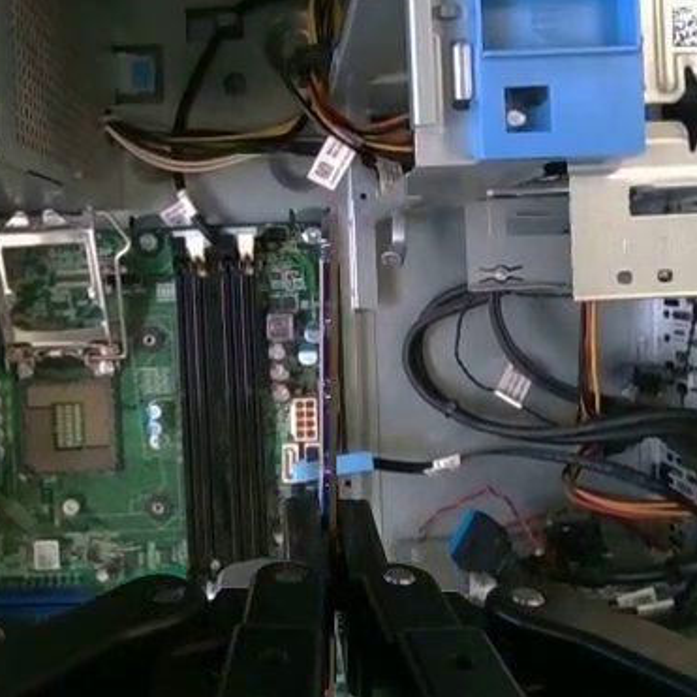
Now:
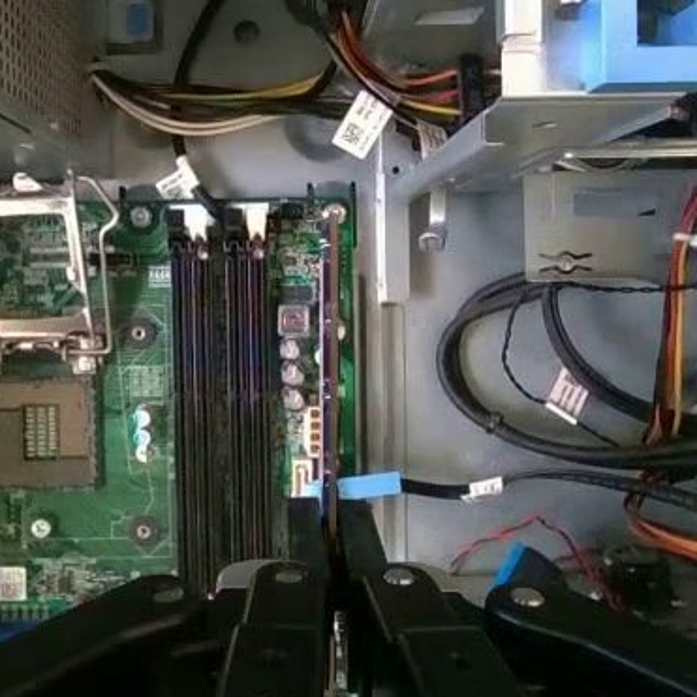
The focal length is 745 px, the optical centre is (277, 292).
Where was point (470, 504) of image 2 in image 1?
[433, 477]
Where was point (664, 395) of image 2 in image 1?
[586, 383]
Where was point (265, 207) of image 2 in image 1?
[253, 231]
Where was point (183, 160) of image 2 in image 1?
[183, 193]
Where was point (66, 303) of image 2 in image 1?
[87, 316]
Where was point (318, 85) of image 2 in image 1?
[296, 126]
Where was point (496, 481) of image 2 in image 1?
[455, 458]
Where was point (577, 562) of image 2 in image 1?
[521, 525]
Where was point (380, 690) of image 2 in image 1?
on the gripper
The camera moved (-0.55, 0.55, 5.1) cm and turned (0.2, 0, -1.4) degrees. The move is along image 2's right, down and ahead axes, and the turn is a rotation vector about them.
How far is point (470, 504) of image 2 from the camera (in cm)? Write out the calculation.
Same point in image 1: (433, 477)
Lens distortion: small
Without the rotation = (433, 477) rotated by (-0.2, 0, 1.4) degrees = (429, 484)
Disparity in x = 429 − 470 = -41 px
Pixels from centre = 429 − 277 = 152 px
Depth = (focal length × move right − pixels from centre × move ahead) / disparity = (745 × (-0.55) − 152 × 5.1) / (-41) = (-409.75 − 775.2) / (-41) = -1184.95 / (-41) = 28.9 cm
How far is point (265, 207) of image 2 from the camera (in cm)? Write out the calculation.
Same point in image 1: (253, 231)
Lens distortion: small
Without the rotation = (253, 231) rotated by (-0.2, 0, 1.4) degrees = (254, 233)
Disparity in y = 233 − 207 = 26 px
Pixels from centre = 233 − 292 = -59 px
Depth = (focal length × move down − pixels from centre × move ahead) / disparity = (745 × 0.55 − (-59) × 5.1) / 26 = (409.75 − (-300.9)) / 26 = 710.65 / 26 = 27.3 cm
